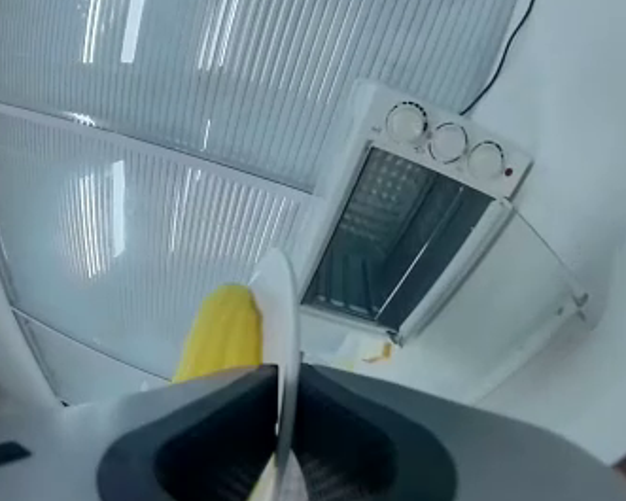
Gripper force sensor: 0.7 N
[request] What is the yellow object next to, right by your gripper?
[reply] The yellow object is next to a thin white plate-like disc held between your fingers.
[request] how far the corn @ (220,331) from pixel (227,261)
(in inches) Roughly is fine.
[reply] 28
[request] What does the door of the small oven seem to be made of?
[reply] It seems to be made of glass with a light-coloured frame.
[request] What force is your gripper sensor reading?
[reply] 0.7 N
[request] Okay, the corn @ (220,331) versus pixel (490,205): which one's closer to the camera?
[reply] corn @ (220,331)
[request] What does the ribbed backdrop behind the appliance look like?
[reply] Shiny, ribbed, pale grey panels
